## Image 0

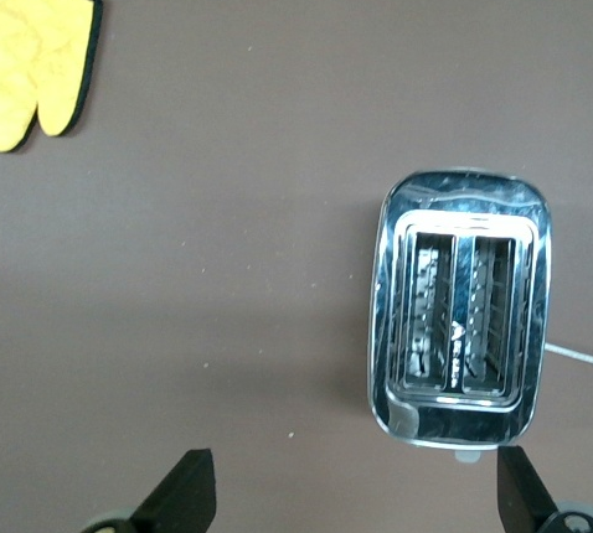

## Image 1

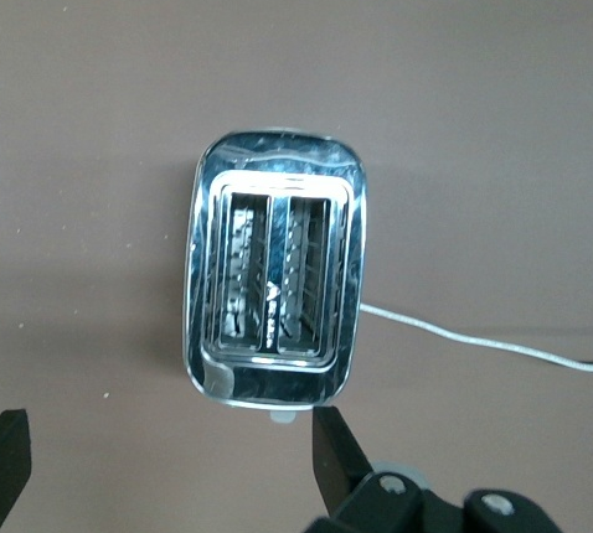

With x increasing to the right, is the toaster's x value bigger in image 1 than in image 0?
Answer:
no
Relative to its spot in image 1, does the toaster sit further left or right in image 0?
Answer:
right
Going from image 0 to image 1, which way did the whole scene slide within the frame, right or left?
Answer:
left
